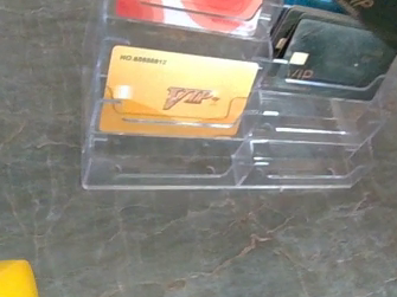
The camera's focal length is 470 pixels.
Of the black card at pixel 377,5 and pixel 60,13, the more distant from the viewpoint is pixel 60,13.
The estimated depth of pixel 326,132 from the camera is 36.2 cm.
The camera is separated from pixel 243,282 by 29.3 cm.
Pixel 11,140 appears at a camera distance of 28.1 cm.
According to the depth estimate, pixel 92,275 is 26.7 cm from the camera.
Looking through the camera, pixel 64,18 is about 32.5 cm away.
